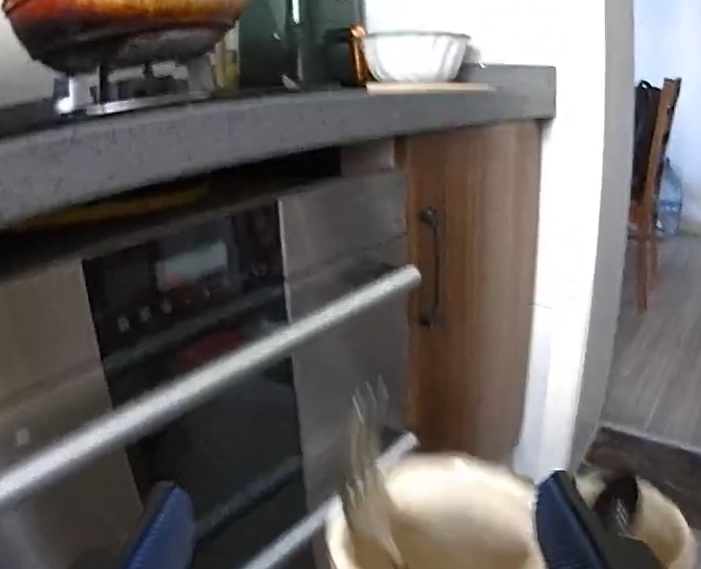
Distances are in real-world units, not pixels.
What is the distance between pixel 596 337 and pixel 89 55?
3.268ft

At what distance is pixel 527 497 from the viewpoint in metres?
0.211

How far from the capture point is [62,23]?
53.9 centimetres

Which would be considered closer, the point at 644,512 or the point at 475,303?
the point at 644,512

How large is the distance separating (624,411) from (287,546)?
3.827 ft

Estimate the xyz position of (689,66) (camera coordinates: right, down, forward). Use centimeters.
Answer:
(191.0, -128.9, 281.7)

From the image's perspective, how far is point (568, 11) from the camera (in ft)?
2.838

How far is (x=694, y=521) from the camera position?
3.243 ft

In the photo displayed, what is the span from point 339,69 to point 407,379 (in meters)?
0.616

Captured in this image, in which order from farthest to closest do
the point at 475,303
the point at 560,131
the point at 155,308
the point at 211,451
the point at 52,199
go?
the point at 560,131
the point at 475,303
the point at 211,451
the point at 155,308
the point at 52,199

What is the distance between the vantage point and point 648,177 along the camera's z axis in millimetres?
1896

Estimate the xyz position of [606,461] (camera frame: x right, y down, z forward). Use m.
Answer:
(0.586, 0.395, 1.219)

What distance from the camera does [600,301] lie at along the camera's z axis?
106.5 cm

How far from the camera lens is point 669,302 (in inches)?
82.18

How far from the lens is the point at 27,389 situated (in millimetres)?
343

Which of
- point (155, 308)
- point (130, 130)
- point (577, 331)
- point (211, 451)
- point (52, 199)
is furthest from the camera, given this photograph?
point (577, 331)

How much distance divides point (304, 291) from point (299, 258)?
3.3 centimetres

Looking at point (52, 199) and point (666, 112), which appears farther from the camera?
point (666, 112)

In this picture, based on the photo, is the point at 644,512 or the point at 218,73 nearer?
the point at 644,512

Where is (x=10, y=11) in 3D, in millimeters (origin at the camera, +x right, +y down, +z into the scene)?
(-390, -324, 548)

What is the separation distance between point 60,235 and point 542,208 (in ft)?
2.731

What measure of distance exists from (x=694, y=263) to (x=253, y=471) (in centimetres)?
269.9

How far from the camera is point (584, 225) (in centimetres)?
97.0
